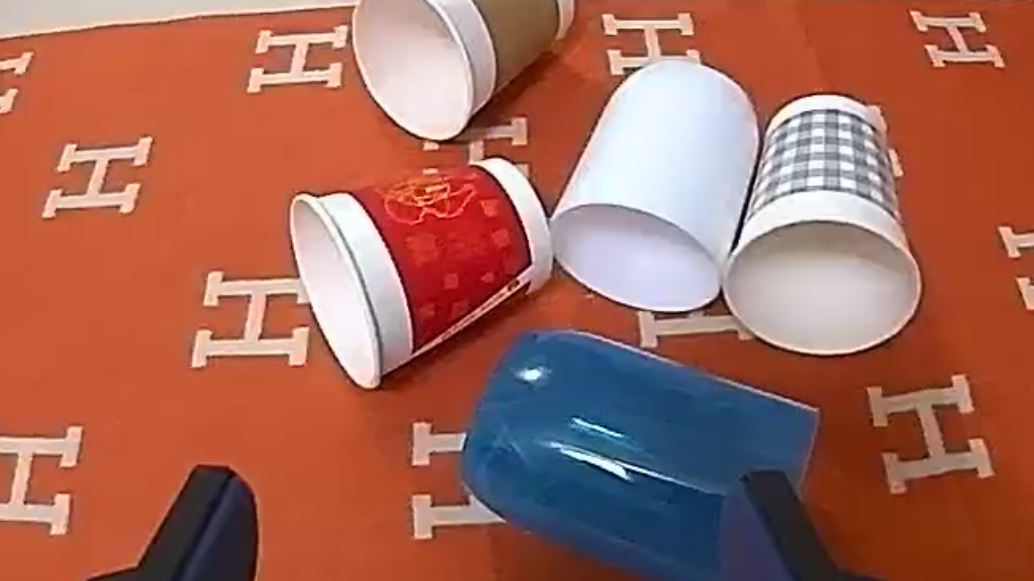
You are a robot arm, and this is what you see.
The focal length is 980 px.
In a mirrored, selfie-style preview of this shot, which way from the blue plastic cup seen at x=629, y=454 is the checked cup seen at x=818, y=223: left or right? Answer: left
Wiping the photo from its right edge toward its left edge, which gets reached sooner, the brown cup seen at x=461, y=26 or the blue plastic cup seen at x=629, y=454? Answer: the blue plastic cup
With left and right reversed by mistake, which of the brown cup seen at x=461, y=26 or the white cup seen at x=655, y=184 would be picked as 'the one on the right'? Answer: the brown cup
Trimming the image upward from its lower edge, which of the brown cup seen at x=461, y=26 or the white cup seen at x=655, y=184 is the last to be trimmed off? Answer: the brown cup
